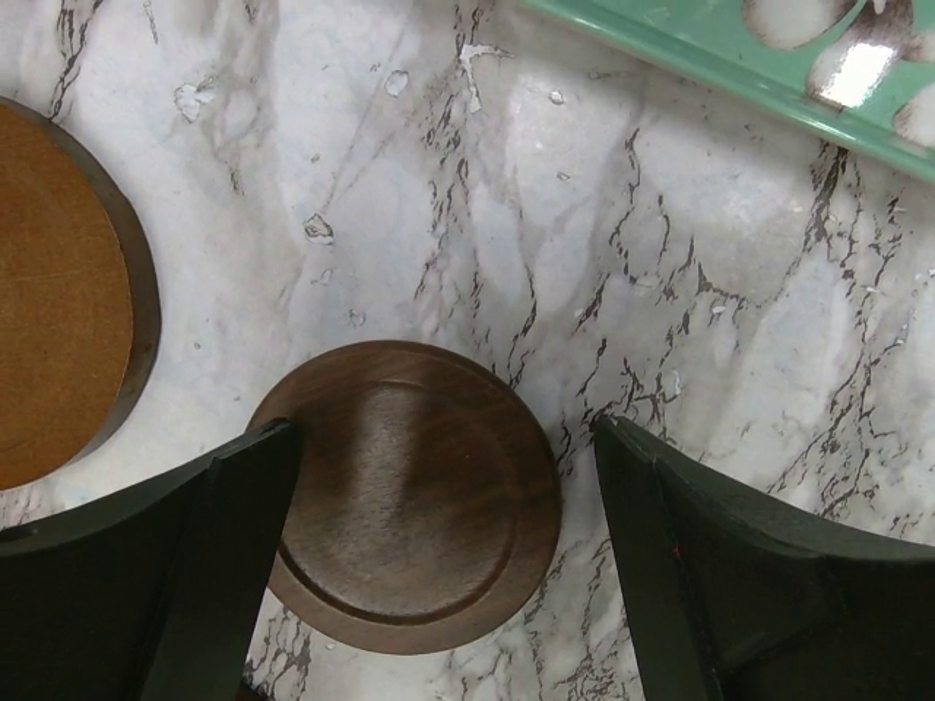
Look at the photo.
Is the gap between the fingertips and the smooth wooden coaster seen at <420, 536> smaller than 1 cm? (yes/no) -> No
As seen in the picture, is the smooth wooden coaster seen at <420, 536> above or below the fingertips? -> Below
